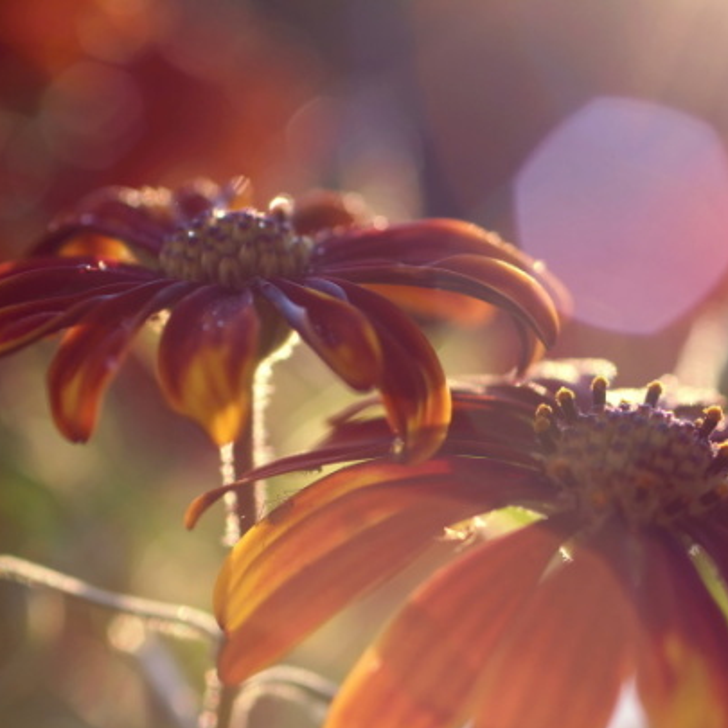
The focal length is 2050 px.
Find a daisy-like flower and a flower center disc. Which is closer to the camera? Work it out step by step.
Daisy-like flower: at (608, 604), depth ≈ 14.4 cm
Flower center disc: at (635, 459), depth ≈ 16.6 cm
Comparison: 14.4 < 16.6
Answer: daisy-like flower
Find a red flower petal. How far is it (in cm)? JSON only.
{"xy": [342, 550], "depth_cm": 14.6}
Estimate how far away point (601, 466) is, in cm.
16.6
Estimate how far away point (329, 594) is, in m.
0.142
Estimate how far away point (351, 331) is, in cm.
14.9
